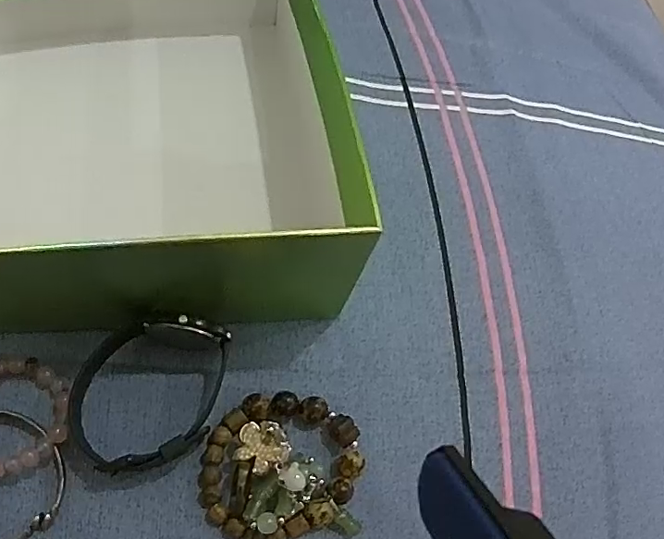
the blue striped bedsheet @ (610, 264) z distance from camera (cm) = 31
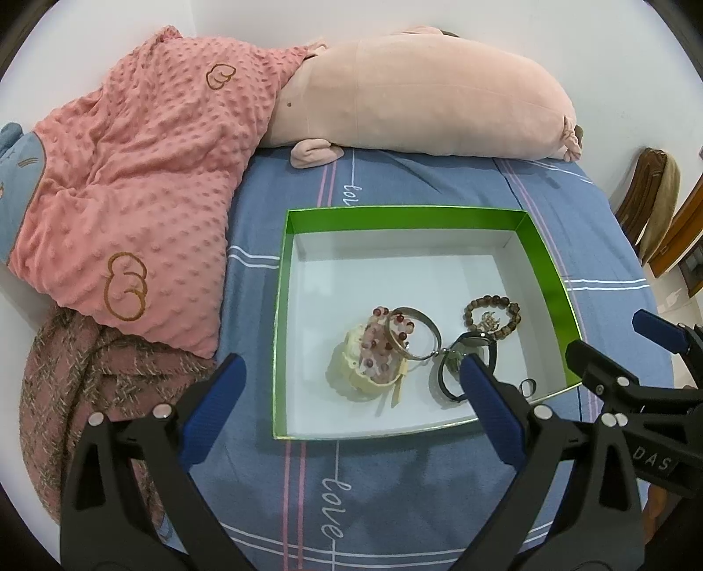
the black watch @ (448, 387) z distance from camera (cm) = 24
